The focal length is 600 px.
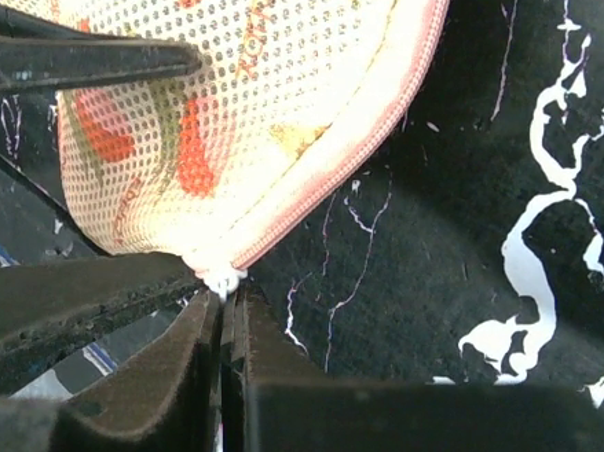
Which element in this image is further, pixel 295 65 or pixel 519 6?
pixel 519 6

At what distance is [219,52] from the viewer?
0.443 feet

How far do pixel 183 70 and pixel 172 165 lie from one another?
26mm

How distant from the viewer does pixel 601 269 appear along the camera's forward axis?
17.3cm

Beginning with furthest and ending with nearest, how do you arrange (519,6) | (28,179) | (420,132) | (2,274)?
(28,179), (420,132), (519,6), (2,274)

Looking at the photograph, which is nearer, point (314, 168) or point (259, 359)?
point (259, 359)

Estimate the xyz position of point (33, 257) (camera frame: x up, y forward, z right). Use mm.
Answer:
(-21, 378, -176)

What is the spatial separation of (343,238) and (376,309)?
29mm

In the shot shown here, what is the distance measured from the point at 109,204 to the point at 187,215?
3.3cm

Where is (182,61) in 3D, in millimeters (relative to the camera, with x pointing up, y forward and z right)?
(36, 130, -27)

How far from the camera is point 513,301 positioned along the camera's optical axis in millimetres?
191

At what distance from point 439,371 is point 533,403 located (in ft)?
0.612

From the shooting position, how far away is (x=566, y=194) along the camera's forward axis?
174 mm

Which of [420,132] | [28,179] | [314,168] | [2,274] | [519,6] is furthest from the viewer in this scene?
[28,179]

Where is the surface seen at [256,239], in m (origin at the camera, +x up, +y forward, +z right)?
(-0.003, 0.134, -0.010)

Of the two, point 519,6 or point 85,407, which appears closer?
point 85,407

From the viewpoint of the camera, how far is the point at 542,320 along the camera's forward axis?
0.614ft

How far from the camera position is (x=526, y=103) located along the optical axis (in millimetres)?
174

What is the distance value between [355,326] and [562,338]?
7.4 centimetres

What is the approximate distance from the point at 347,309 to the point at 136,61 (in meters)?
0.138

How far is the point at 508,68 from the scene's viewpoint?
6.87 inches

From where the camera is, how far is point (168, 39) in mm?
141

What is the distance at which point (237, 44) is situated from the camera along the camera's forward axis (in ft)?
0.435
